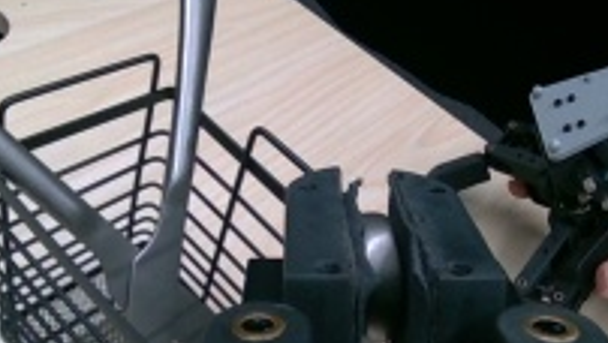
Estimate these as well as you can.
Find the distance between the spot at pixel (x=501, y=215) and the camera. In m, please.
about 0.455 metres
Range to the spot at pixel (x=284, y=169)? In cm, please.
about 43.1 centimetres
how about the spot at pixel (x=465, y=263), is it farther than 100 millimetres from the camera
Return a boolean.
false
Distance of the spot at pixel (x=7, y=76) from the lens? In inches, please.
about 16.5 inches
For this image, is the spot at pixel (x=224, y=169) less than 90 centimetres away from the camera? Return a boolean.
true
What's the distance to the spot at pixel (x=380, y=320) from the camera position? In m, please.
about 0.094 metres
